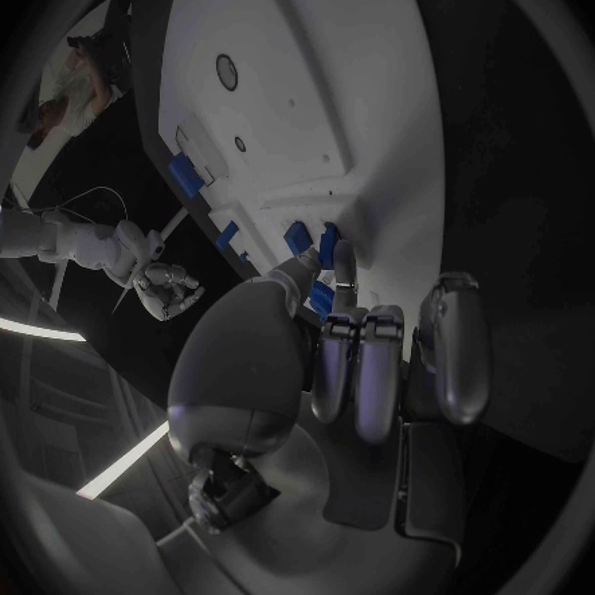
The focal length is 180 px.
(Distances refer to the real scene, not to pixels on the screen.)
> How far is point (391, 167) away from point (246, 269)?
About 0.525 m
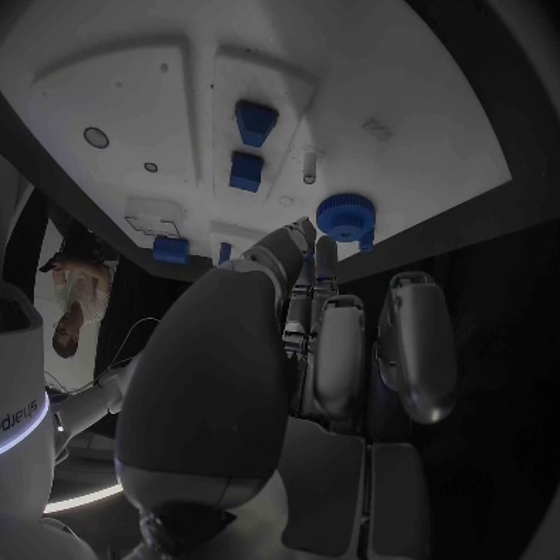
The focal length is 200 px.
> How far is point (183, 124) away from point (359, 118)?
About 0.110 m
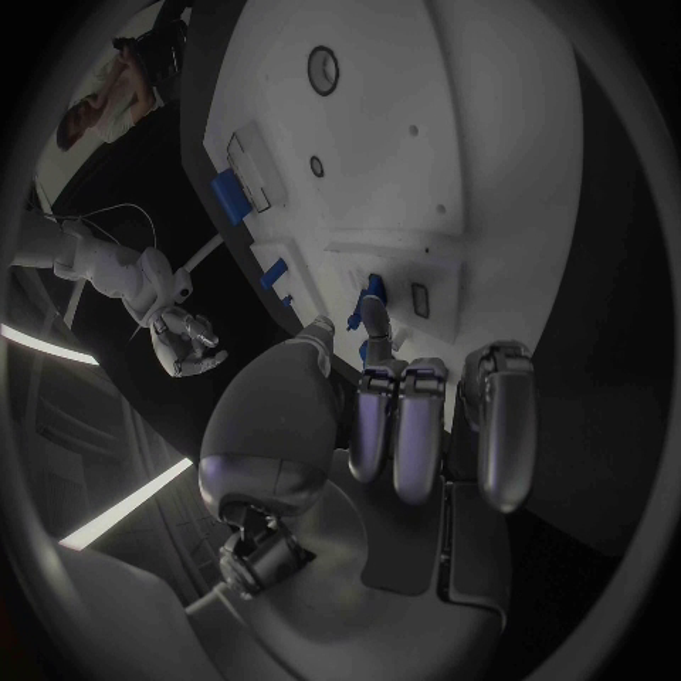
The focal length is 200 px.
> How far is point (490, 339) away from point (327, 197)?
About 0.137 m
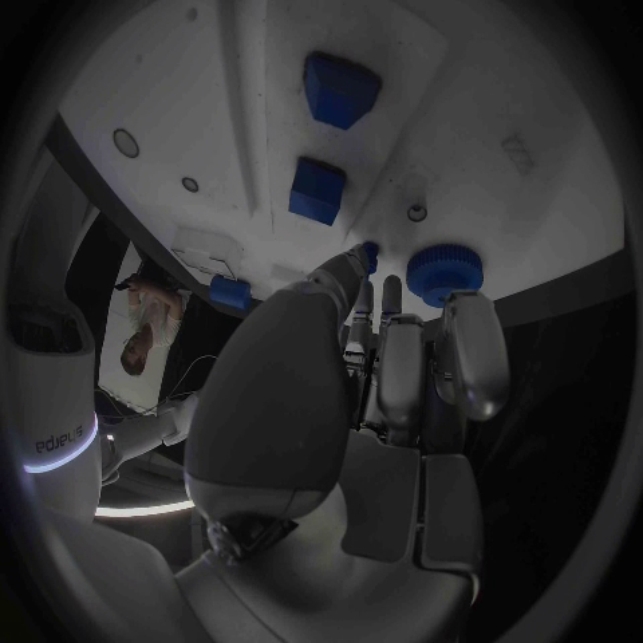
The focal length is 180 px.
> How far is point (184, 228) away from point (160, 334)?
About 1.275 m
